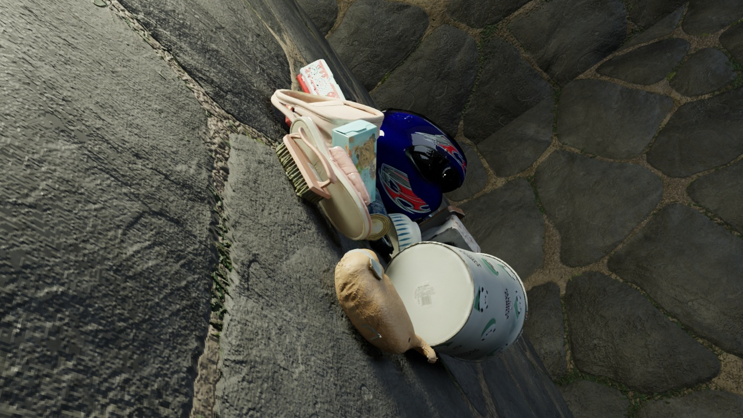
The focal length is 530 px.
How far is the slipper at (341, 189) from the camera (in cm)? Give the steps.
Edges: (293, 121), (366, 240)
Real span parallel to the image plane ≈ 26.2 cm
Span in the image = √((366 − 293)² + (240 − 121)²) = 140 px
Depth = focal length × real span / span in the image = 530 × 26.2 / 140 = 99.2 cm
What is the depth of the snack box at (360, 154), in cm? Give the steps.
Edges: (372, 123), (372, 201)
Real span parallel to the image plane ≈ 15.4 cm
Span in the image = 201 − 123 = 78 px
Depth = focal length × real span / span in the image = 530 × 15.4 / 78 = 104.6 cm
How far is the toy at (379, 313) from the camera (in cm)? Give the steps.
Edges: (362, 249), (431, 363)
Real span parallel to the image plane ≈ 20.7 cm
Span in the image = √((431 − 362)² + (363 − 249)²) = 133 px
Depth = focal length × real span / span in the image = 530 × 20.7 / 133 = 82.5 cm
